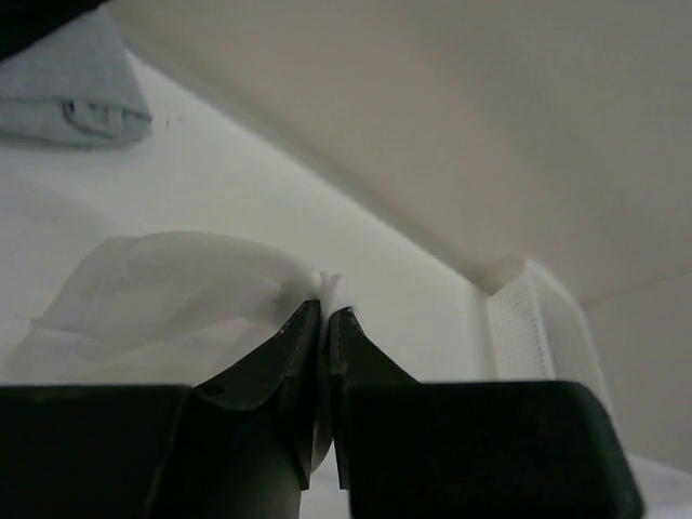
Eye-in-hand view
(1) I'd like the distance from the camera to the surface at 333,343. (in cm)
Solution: about 10.6 cm
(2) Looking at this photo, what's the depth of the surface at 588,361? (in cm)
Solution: about 82.9 cm
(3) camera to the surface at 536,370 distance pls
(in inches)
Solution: about 26.4 in
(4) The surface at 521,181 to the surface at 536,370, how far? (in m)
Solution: about 0.301 m
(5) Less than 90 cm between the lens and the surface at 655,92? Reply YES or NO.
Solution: YES
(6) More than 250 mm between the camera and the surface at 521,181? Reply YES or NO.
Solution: YES
